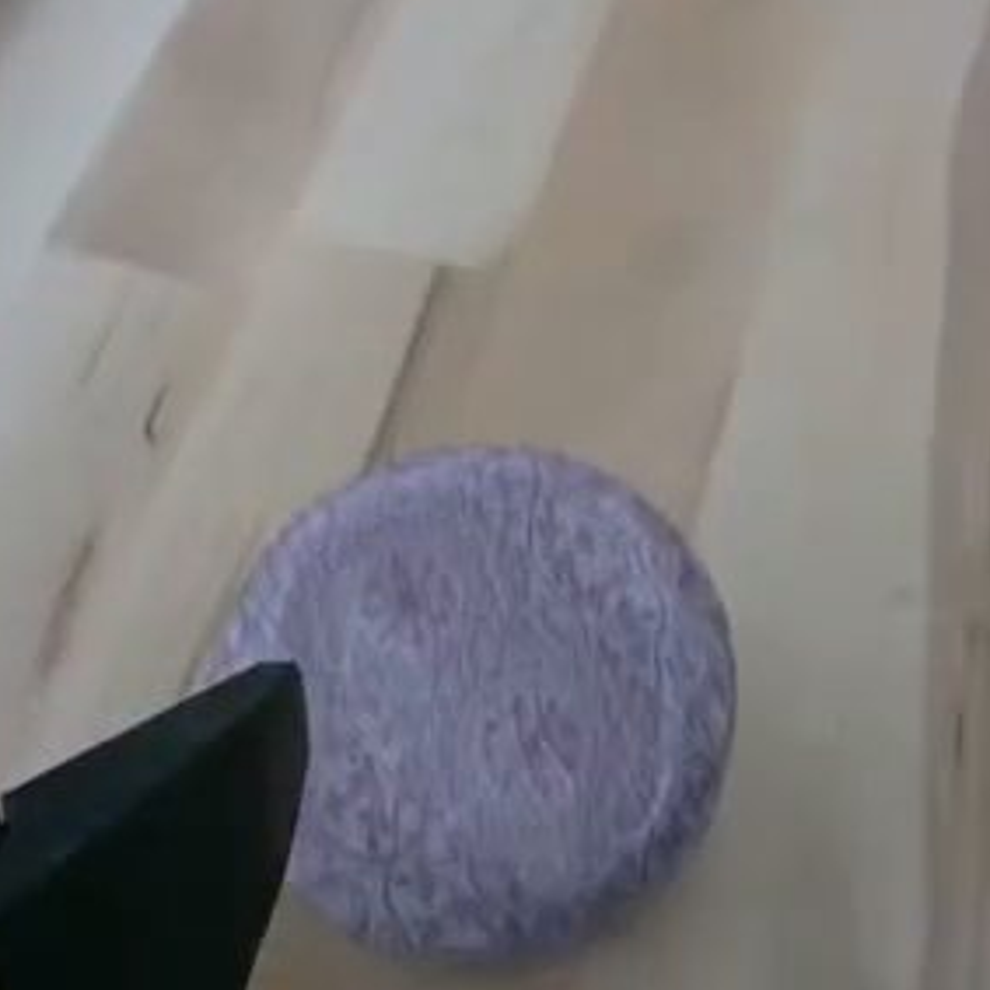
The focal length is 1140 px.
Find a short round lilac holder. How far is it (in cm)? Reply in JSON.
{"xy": [481, 704], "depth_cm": 12.4}
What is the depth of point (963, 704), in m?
0.166
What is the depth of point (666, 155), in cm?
21.4
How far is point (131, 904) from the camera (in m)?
0.074
